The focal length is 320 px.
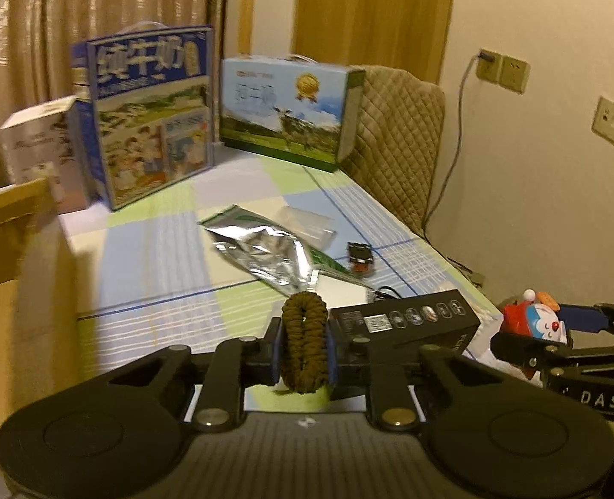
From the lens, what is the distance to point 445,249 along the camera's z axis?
1.016 metres

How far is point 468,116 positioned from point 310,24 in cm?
52.5

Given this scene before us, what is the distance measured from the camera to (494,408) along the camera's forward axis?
0.056 metres

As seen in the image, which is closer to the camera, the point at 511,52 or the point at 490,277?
the point at 511,52

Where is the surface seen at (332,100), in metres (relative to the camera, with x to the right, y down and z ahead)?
(0.046, -0.268, 0.530)

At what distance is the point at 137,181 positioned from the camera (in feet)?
1.525

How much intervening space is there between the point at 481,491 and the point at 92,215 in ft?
1.858

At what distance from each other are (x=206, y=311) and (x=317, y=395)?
0.148 m

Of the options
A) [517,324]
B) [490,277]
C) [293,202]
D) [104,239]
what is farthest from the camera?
[490,277]

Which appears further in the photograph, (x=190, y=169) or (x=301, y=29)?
(x=301, y=29)

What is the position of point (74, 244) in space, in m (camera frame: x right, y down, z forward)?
(-0.343, -0.006, 0.382)

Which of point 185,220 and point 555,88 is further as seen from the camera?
point 555,88

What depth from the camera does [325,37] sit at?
64.6 centimetres

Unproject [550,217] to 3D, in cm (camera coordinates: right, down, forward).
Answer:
(62.6, -8.0, 64.4)

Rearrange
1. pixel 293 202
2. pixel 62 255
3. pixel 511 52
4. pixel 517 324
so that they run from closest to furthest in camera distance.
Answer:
pixel 517 324 < pixel 62 255 < pixel 293 202 < pixel 511 52

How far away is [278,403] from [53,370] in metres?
0.189

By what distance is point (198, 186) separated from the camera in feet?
1.755

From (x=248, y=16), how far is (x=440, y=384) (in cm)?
112.1

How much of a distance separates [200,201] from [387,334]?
0.384 meters

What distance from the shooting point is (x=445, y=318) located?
0.788ft

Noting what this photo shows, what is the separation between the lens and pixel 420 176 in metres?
0.950

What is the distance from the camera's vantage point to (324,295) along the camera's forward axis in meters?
0.307

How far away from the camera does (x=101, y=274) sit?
347mm
